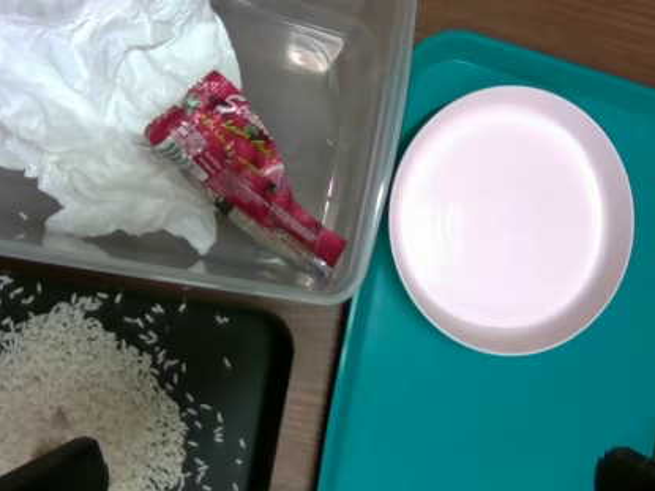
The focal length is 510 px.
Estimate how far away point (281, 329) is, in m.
0.347
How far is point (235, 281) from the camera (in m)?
0.319
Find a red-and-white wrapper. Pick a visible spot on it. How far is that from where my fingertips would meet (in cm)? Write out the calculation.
Where the fingertips would meet: pixel (347, 467), depth ≈ 9.5 cm
Red-and-white wrapper: pixel (210, 134), depth ≈ 29.3 cm
Forward = object depth − fingertip depth = 29.3 − 9.5 = 19.8 cm
Right of the fingertips ≈ -8.0 cm
Down from the fingertips ≈ -12.0 cm
Straight-line distance = √(forward² + right² + down²) = √(19.8² + (-8.0)² + (-12.0)²) = 24.5 cm
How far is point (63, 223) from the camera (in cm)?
30.0
